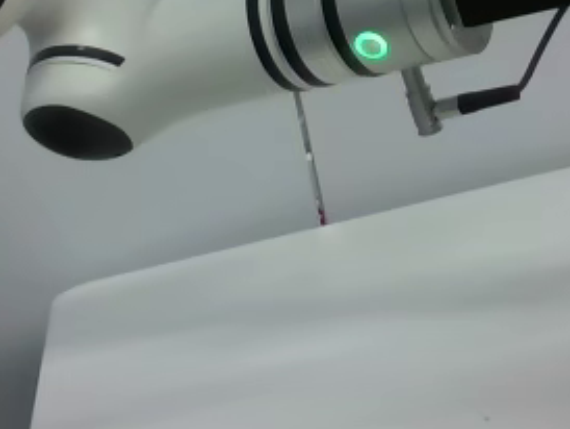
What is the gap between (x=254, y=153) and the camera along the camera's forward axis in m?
0.845

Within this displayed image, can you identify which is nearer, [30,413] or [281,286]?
[281,286]

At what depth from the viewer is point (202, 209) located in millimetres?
852

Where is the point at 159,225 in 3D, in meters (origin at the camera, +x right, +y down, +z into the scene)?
(-0.085, 0.008, 0.853)

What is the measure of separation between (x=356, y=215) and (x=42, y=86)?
0.312 m

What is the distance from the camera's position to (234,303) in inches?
29.39

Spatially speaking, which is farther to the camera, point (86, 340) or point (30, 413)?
point (30, 413)

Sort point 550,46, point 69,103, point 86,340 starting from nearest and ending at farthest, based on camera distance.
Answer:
point 69,103 < point 86,340 < point 550,46

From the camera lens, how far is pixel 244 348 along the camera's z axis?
0.675 m

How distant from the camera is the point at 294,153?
2.781ft

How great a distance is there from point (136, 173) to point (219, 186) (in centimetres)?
5.6

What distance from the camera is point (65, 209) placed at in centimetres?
84.5

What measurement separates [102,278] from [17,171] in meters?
0.092

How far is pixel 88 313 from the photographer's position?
78.9 centimetres

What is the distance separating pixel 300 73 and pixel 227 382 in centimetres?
16.3

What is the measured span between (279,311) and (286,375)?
0.092 meters

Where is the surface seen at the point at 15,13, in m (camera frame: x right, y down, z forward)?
(-0.129, -0.096, 0.598)

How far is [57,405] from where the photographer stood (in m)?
0.659

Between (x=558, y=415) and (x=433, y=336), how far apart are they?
0.382ft

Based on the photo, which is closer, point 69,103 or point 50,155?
point 69,103

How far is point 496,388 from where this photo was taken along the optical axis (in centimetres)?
56.6

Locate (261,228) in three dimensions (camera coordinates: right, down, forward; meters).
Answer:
(-0.016, 0.009, 0.859)

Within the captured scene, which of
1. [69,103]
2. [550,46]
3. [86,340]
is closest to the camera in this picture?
[69,103]
